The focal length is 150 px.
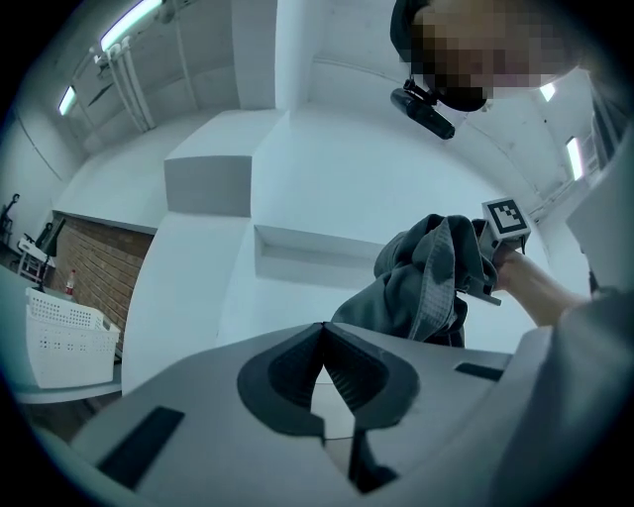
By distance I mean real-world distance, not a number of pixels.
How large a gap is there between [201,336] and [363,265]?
63.6 cm

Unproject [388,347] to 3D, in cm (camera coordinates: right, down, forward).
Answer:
(3.7, 5.1, 6.8)

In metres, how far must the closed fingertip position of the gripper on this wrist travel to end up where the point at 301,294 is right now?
0.48

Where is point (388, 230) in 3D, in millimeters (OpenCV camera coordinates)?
(272, -88, 552)

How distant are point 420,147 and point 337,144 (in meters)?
0.89

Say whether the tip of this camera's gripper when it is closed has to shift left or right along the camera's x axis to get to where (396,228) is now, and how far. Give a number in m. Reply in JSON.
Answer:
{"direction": "right", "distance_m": 0.306}

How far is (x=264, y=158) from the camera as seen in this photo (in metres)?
0.48

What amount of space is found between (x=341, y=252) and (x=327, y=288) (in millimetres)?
163

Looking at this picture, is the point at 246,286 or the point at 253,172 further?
the point at 246,286

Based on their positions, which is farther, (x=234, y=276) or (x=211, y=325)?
(x=234, y=276)

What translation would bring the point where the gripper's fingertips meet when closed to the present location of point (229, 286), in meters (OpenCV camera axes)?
(-0.258, 0.041, 0.263)

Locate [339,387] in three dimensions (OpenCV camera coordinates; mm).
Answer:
(15, 99, 87)

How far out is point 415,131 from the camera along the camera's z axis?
4.079 feet

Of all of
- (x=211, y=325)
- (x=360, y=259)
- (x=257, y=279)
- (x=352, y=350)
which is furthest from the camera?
(x=360, y=259)

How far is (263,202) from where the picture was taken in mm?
524

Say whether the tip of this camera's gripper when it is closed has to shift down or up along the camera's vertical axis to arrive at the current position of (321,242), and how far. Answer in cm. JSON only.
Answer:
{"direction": "up", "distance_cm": 9.3}

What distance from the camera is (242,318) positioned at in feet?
1.52

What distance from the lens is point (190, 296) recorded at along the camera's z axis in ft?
1.12

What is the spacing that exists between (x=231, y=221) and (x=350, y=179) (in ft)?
1.75

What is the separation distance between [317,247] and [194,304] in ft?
1.53

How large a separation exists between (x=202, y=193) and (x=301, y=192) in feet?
1.21

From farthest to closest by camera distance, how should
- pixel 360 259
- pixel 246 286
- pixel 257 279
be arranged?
pixel 360 259, pixel 257 279, pixel 246 286

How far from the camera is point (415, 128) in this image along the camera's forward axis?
1.26 m

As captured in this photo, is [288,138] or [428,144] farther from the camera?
[428,144]

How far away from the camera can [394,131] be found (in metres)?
1.08

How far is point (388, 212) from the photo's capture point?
1.944ft

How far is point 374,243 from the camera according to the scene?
0.52 m
